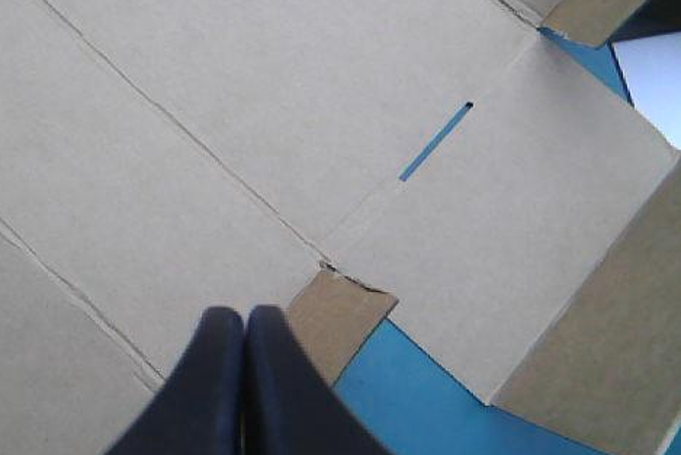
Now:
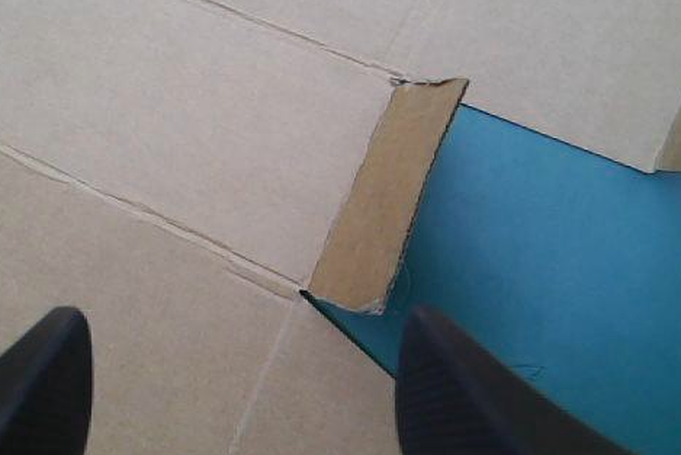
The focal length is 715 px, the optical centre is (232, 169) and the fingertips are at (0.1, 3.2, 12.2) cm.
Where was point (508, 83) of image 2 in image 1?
[406, 298]
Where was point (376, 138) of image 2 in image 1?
[296, 305]
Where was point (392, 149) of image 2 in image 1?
[315, 324]
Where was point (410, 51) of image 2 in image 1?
[342, 244]
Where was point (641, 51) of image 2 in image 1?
[505, 309]
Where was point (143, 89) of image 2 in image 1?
[116, 191]
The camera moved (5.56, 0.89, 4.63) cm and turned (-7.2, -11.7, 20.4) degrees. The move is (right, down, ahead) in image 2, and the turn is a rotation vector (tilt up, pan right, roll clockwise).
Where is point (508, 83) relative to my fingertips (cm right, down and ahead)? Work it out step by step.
Match in image 1: (406, 298)
Lens distortion: small
Corrected for the turn = (406, 298) rotated by (7.2, 11.7, -20.4) degrees = (587, 115)
Shift in x = 587 - 508 = 79 px
Pixels from centre = 587 - 232 = 355 px
Depth = (focal length * move right - pixels from centre * move ahead) / shift = (715 * 5.56 - 355 * 4.63) / 79 = (3975.4 - 1643.65) / 79 = 2331.75 / 79 = 29.5 cm
Right of the camera = (x - centre x) * depth / focal length = (508 - 232) * 29.5 / 715 = 11.4 cm
Down from the camera = (y - centre y) * depth / focal length = (83 - 169) * 29.5 / 715 = -3.5 cm
Offset = (right, down, depth) - fingertips = (11.4, -3.5, 29.5) - (0.1, 3.2, 12.2) = (11.3, -6.7, 17.3) cm
Would closing now pinch that exact spot? no
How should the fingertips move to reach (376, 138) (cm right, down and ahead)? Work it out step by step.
Match in image 1: (296, 305)
Lens distortion: small
Corrected for the turn = (296, 305) rotated by (7.2, 11.7, -20.4) degrees = (473, 161)
Shift in x = 473 - 376 = 97 px
Pixels from centre = 473 - 232 = 241 px
Depth = (focal length * move right - pixels from centre * move ahead) / shift = (715 * 5.56 - 241 * 4.63) / 97 = (3975.4 - 1115.83) / 97 = 2859.57 / 97 = 29.5 cm
Right of the camera = (x - centre x) * depth / focal length = (376 - 232) * 29.5 / 715 = 5.9 cm
Down from the camera = (y - centre y) * depth / focal length = (138 - 169) * 29.5 / 715 = -1.3 cm
Offset = (right, down, depth) - fingertips = (5.9, -1.3, 29.5) - (0.1, 3.2, 12.2) = (5.8, -4.5, 17.3) cm
Would closing now pinch that exact spot? no
